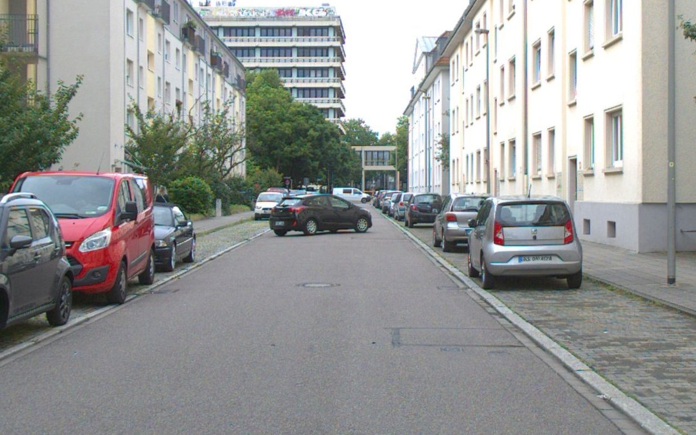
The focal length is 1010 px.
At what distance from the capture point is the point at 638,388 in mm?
7963

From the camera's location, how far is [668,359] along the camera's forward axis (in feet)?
30.2

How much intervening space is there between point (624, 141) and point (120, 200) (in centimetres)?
1292

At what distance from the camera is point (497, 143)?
4358cm

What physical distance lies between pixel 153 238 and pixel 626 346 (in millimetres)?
10442

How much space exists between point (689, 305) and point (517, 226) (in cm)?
369

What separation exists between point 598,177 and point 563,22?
662 centimetres

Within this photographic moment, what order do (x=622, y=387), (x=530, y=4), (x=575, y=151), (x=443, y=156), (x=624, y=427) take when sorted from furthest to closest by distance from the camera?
(x=443, y=156) → (x=530, y=4) → (x=575, y=151) → (x=622, y=387) → (x=624, y=427)

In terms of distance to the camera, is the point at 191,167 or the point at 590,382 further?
the point at 191,167

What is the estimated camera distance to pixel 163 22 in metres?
67.1

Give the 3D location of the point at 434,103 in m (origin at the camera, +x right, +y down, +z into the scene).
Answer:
(6.82, -8.53, 78.96)

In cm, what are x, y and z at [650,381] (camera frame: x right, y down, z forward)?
(249, 128, 825)

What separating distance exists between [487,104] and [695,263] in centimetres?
2863

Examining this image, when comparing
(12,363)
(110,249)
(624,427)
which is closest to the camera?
(624,427)

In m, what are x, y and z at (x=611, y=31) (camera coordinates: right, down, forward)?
(6.74, -4.53, 25.50)

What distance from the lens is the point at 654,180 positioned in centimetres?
2234

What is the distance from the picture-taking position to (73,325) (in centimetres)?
1280

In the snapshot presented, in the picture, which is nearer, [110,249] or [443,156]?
[110,249]

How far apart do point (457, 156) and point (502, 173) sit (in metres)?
19.7

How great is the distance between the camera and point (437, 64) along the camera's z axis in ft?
241

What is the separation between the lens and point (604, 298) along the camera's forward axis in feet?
48.2

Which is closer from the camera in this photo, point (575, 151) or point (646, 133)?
point (646, 133)

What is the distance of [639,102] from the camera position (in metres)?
22.5
